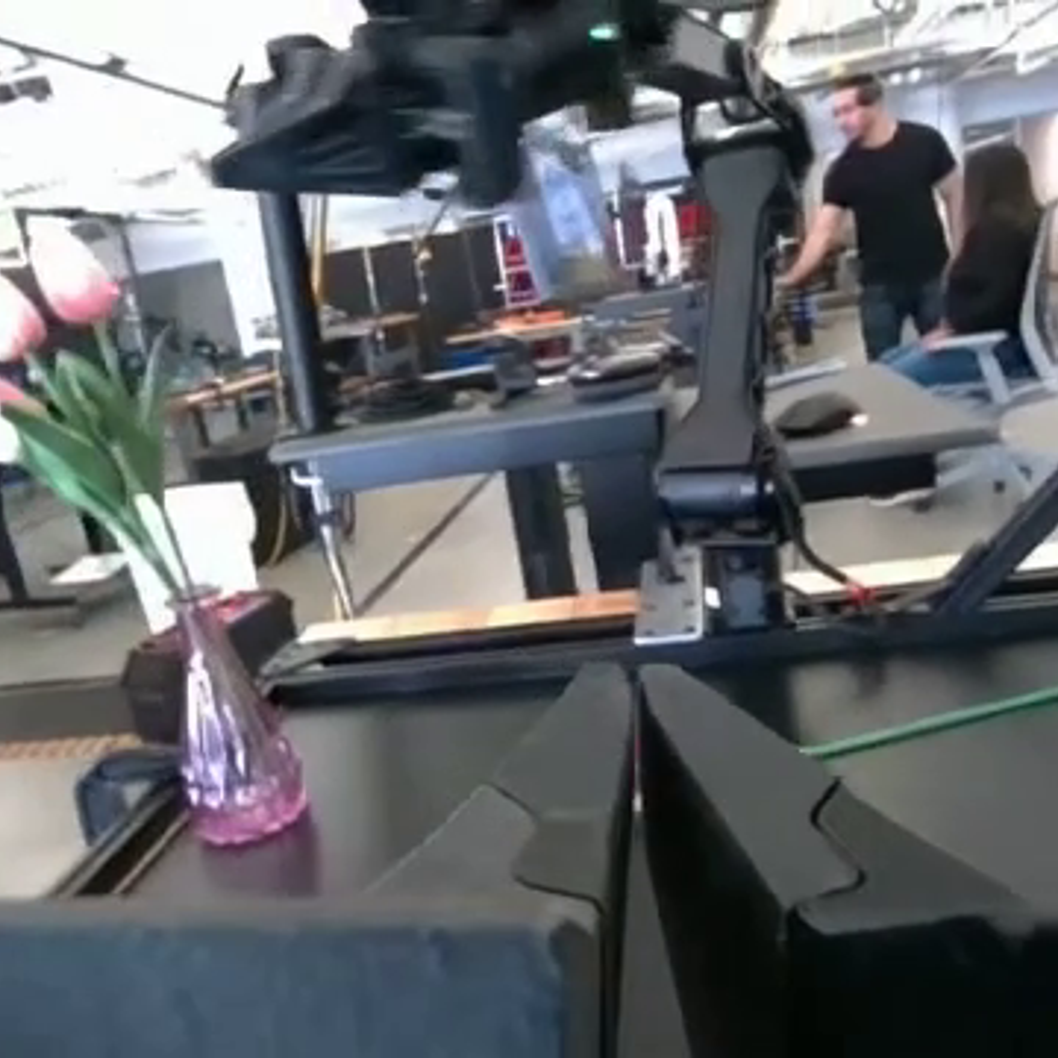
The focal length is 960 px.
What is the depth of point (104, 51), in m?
4.298
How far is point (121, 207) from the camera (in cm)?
473.7
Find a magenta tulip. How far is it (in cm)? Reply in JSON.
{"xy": [80, 292], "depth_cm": 48.4}
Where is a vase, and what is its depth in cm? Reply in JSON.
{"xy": [242, 777], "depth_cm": 53.8}
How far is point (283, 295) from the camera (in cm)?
109.0
